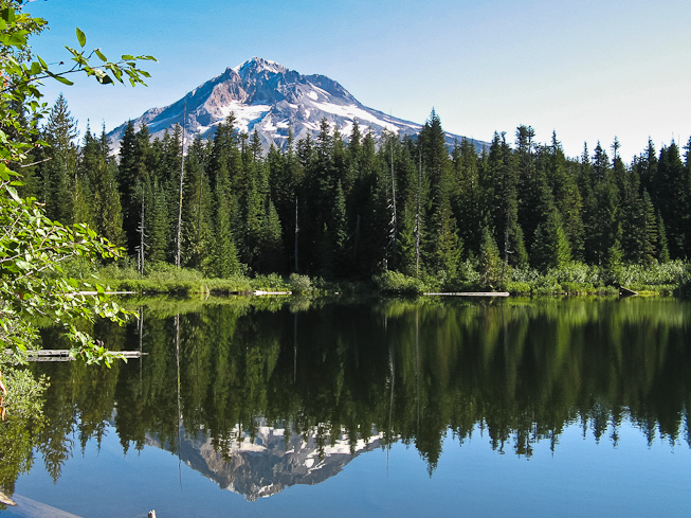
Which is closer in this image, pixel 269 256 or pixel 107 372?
pixel 107 372

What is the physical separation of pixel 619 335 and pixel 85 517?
2703 centimetres

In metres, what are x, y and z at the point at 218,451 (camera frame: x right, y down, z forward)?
(-2.74, 4.14, 13.05)

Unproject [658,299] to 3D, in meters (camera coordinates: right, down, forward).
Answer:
(27.18, 3.47, 54.35)

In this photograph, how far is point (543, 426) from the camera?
51.2 ft

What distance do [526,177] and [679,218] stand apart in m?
18.1

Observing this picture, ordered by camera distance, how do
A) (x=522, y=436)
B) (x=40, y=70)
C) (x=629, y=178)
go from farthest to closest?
(x=629, y=178) → (x=522, y=436) → (x=40, y=70)

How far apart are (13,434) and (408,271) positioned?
164ft

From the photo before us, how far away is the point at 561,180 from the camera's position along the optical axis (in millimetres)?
72766

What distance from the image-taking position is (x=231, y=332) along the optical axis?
3108cm

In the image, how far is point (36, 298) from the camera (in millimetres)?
4255

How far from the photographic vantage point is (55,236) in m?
4.37

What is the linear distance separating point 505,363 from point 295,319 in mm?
17349

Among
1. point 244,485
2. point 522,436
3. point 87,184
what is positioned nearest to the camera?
point 244,485

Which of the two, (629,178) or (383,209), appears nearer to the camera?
(383,209)

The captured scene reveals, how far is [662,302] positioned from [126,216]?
5463 cm

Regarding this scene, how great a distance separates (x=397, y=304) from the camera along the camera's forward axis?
49.7 meters

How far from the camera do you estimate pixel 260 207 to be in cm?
7271

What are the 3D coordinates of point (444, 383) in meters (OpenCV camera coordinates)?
(3.21, 4.05, 20.00)

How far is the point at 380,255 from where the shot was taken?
6464cm

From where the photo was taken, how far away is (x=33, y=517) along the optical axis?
9.10 meters

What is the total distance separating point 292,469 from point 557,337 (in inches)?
808
